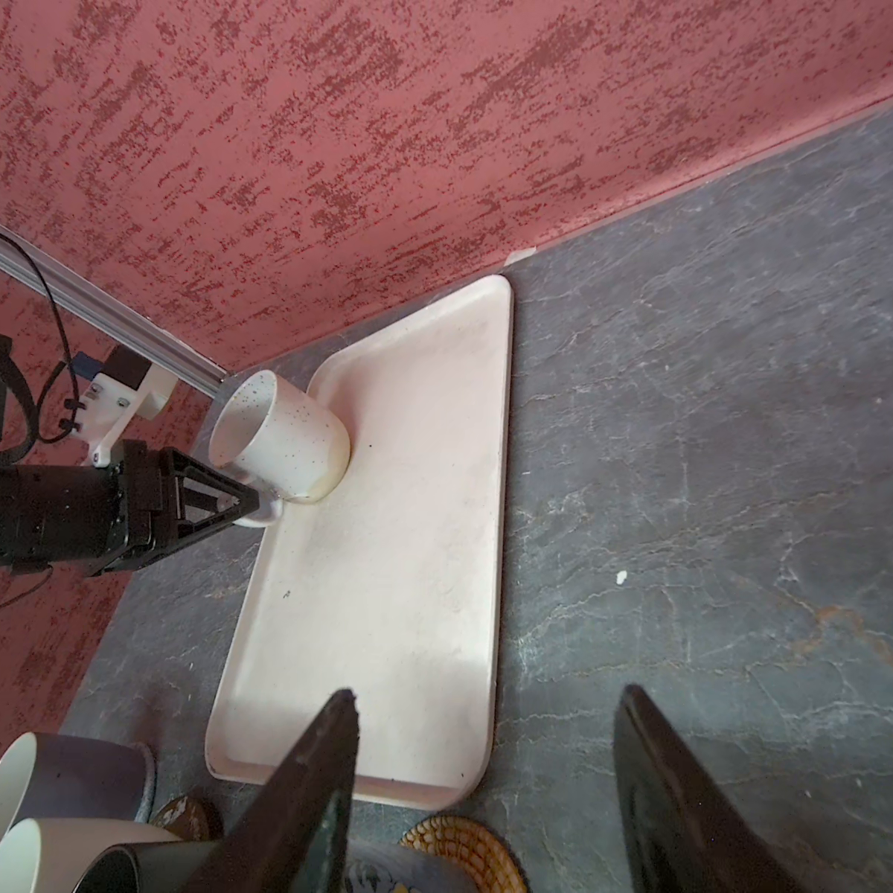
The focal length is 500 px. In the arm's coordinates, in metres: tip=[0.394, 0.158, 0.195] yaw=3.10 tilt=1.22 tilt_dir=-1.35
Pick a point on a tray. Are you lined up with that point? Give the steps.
Tray: pixel (370, 600)
Spot straight below the gripper: (724, 792)
Offset right in the image: about -0.216 m
Offset up in the image: about 0.124 m
Image right, in the arm's axes = (cos(yaw), sin(yaw)) = (cos(3.10), sin(3.10)) = (-0.999, 0.042)
Image up, in the arm's axes = (-sin(yaw), cos(yaw)) = (-0.042, -0.999)
Move = offset right * image right + offset up * image up = -0.216 * (-0.999, 0.042) + 0.124 * (-0.042, -0.999) = (0.211, -0.133) m
New position = tip + move = (0.394, 0.158) + (0.211, -0.133) = (0.605, 0.025) m
Distance to move = sqrt(0.211^2 + (-0.133)^2) = 0.249 m
Lined up (within 0.02 m)? 0.249 >= 0.02, so no
